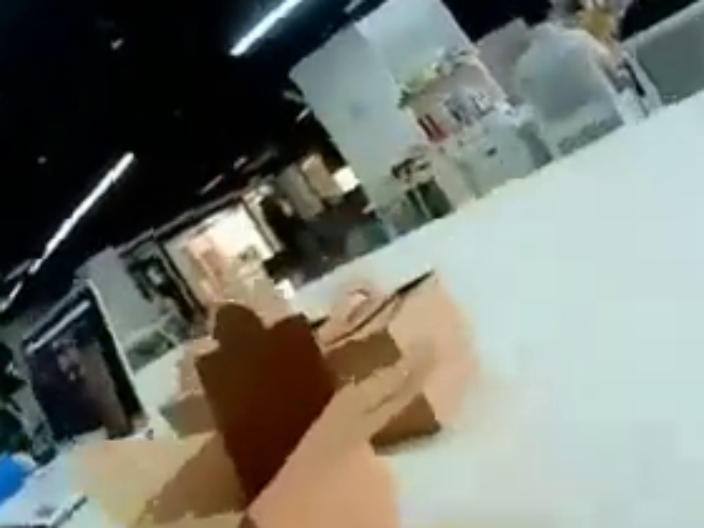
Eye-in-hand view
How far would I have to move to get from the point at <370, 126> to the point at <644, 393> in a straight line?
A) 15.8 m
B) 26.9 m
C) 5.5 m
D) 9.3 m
C
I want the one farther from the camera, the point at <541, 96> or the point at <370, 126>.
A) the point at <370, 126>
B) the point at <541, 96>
A
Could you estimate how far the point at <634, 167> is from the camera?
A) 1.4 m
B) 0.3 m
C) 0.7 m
C
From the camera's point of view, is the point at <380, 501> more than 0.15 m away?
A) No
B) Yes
B
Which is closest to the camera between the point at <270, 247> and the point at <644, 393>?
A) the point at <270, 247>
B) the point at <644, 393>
B
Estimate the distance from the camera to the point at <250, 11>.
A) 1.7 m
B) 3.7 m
B
